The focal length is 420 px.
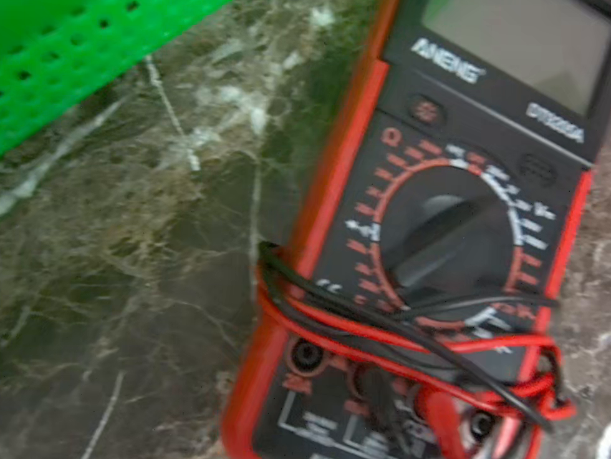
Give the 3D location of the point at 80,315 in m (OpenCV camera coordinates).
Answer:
(-0.073, 0.027, 0.143)

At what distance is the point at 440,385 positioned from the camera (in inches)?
4.28

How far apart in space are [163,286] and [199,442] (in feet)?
0.169

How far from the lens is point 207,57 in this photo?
0.515 ft

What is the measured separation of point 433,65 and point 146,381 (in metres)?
0.132

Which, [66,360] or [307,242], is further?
[66,360]

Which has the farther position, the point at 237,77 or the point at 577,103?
the point at 237,77

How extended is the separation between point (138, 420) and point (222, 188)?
3.09 inches

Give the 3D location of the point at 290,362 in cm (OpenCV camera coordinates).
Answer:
(-0.4, 3.5, 11.5)

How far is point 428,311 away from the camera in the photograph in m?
0.116

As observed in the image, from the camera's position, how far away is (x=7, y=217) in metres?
0.145

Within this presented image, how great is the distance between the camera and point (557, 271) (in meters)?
0.125

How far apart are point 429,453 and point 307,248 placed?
0.217 ft

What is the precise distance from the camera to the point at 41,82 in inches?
4.53

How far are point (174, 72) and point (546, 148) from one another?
0.413 feet

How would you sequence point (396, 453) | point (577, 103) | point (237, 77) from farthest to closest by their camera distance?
point (237, 77) → point (577, 103) → point (396, 453)

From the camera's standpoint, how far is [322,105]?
159 millimetres

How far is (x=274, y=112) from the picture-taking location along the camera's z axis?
0.515ft

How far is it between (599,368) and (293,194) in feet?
0.468

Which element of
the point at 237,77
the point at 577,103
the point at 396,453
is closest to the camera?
the point at 396,453

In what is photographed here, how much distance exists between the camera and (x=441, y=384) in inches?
4.28

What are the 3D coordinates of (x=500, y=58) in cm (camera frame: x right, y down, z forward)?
(6.2, -5.0, 13.2)
